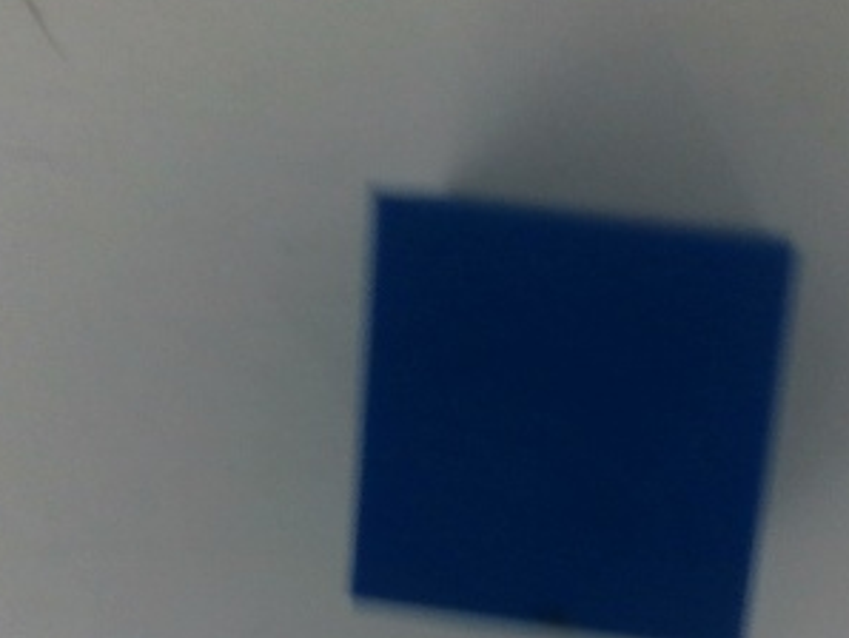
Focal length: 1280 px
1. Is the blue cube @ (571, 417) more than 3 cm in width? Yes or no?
Yes.
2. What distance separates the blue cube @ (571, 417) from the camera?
155 mm.
